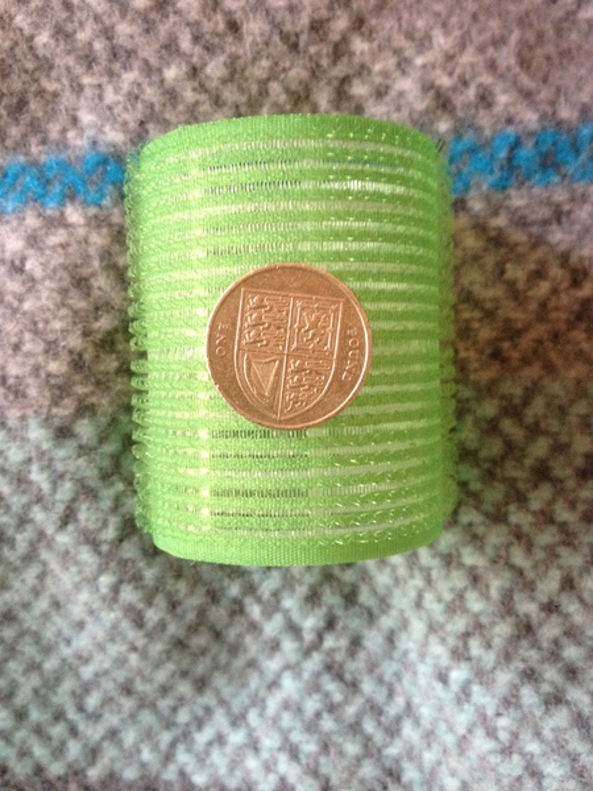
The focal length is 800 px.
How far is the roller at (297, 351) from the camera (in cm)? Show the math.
Opposite edges: (291, 114), (291, 566)
Real span ≈ 7.7 cm
Span in pixels = 566 - 114 = 452 px
Distance = focal length * real span / span in pixels = 800 * 7.7 / 452 = 13.6 cm
